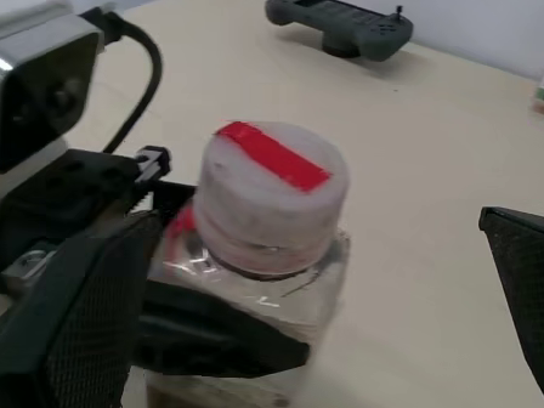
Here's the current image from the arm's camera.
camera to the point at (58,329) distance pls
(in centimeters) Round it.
6 centimeters
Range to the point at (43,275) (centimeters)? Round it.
7 centimeters
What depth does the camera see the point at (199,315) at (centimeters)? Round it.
13 centimeters
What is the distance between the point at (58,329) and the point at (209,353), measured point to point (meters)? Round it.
0.07 meters
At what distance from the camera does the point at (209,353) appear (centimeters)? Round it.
13 centimeters
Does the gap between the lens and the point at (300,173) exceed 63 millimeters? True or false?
true
